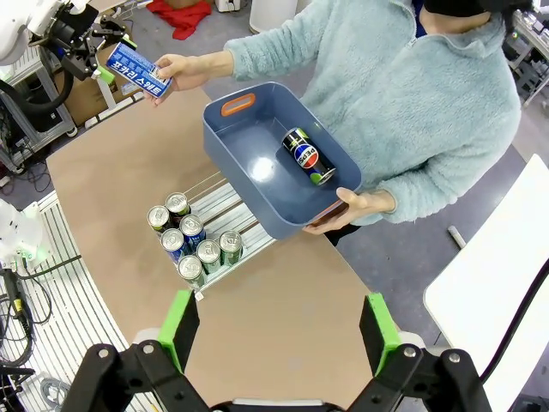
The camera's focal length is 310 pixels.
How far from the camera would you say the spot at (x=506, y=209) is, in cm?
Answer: 98.3cm.
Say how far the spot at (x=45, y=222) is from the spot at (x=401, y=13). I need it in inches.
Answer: 47.1in.
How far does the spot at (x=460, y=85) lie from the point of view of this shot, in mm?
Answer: 450mm.
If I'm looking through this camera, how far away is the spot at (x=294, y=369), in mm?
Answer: 696mm.
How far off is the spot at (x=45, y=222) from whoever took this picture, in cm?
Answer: 88.1cm.
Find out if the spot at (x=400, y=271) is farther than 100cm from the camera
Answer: Yes.
